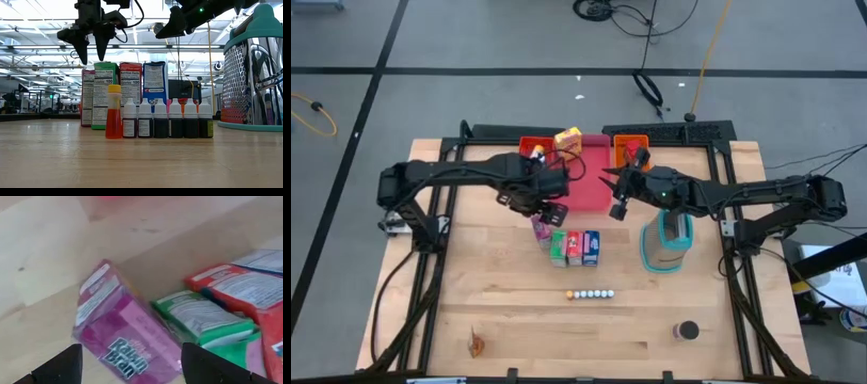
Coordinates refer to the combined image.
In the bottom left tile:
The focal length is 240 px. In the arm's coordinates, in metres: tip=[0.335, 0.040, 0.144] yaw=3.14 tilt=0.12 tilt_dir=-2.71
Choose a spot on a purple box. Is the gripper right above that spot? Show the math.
Purple box: at (126, 344)
Going straight down, the gripper lands at: (121, 329)
Offset right in the image ≈ 0.003 m
Offset up in the image ≈ -0.009 m
Image right, in the arm's axes = (cos(yaw), sin(yaw)) = (cos(3.14), sin(3.14)) = (-1.000, 0.002)
Image up, in the arm's axes = (-sin(yaw), cos(yaw)) = (-0.002, -1.000)
Move = offset right * image right + offset up * image up = 0.003 * (-1.000, 0.002) + (-0.009) * (-0.002, -1.000) = (-0.003, 0.009) m
Target = tip + move = (0.335, 0.040) + (-0.003, 0.009) = (0.332, 0.049) m
Distance to move = sqrt((-0.003)^2 + 0.009^2) = 0.009 m
Lined up (within 0.02 m)? 0.009 < 0.02, so yes
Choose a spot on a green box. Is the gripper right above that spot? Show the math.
Green box: at (203, 319)
Going straight down, the gripper lands at: (121, 329)
Offset right in the image ≈ 0.064 m
Offset up in the image ≈ -0.005 m, ignoring height (the point only appears above the landing spot because of the viewpoint)
Image right, in the arm's axes = (cos(yaw), sin(yaw)) = (cos(3.14), sin(3.14)) = (-1.000, 0.002)
Image up, in the arm's axes = (-sin(yaw), cos(yaw)) = (-0.002, -1.000)
Move = offset right * image right + offset up * image up = 0.064 * (-1.000, 0.002) + (-0.005) * (-0.002, -1.000) = (-0.064, 0.005) m
Target = tip + move = (0.335, 0.040) + (-0.064, 0.005) = (0.271, 0.045) m
Distance to move = sqrt((-0.064)^2 + 0.005^2) = 0.064 m
Lined up (within 0.02 m)? 0.064 >= 0.02, so no
